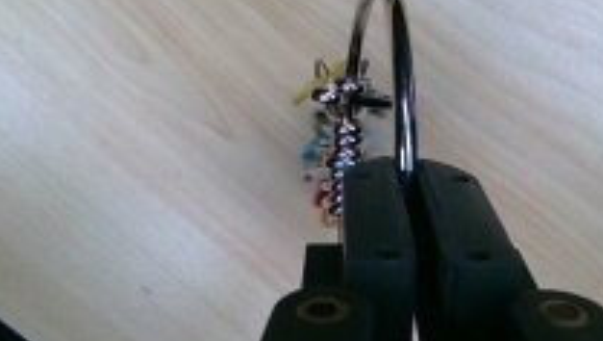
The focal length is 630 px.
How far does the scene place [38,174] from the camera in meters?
0.289

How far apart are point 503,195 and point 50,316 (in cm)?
21.6

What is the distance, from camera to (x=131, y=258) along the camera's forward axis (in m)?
0.292

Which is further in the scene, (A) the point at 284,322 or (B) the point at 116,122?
(B) the point at 116,122

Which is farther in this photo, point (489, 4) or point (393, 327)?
point (489, 4)

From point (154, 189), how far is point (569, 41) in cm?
20.0

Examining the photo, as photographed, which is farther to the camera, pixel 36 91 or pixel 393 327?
pixel 36 91

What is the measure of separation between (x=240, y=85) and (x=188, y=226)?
0.224 feet

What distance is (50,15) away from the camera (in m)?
0.282

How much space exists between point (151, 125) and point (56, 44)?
53 millimetres

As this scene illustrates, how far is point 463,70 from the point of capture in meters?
0.280

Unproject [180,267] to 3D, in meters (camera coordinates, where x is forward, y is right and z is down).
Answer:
(0.292, -0.055, 0.045)

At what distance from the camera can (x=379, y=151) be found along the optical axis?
27.8 centimetres

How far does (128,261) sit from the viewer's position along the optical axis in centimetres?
29.2

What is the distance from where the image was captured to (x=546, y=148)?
28.3cm

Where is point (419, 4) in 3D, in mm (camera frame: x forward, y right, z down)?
(278, 53, -74)

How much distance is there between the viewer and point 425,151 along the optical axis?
0.285 metres

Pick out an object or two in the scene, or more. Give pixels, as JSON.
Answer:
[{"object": "metal key ring", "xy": [399, 62]}]
